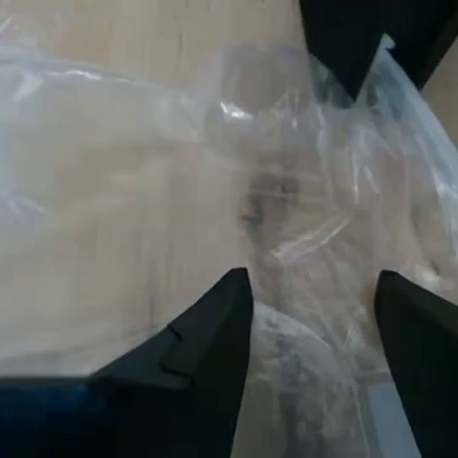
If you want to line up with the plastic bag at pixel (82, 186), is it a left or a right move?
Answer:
left
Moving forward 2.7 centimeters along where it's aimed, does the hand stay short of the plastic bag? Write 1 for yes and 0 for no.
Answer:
0
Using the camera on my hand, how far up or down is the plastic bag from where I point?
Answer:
up: 2.6 centimeters
